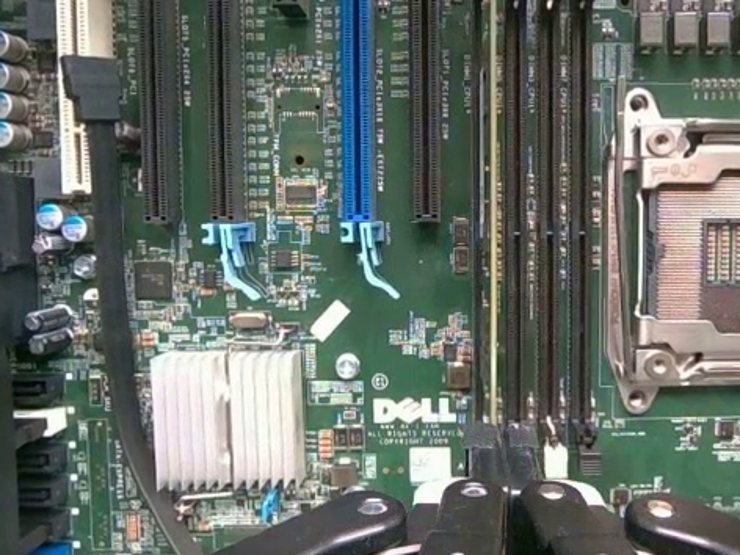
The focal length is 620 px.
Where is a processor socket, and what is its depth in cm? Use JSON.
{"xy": [734, 201], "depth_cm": 19.5}
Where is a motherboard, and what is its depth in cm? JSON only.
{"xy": [480, 149], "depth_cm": 19.4}
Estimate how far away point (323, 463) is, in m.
0.20
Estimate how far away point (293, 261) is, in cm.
19.6
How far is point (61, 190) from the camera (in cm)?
19.1
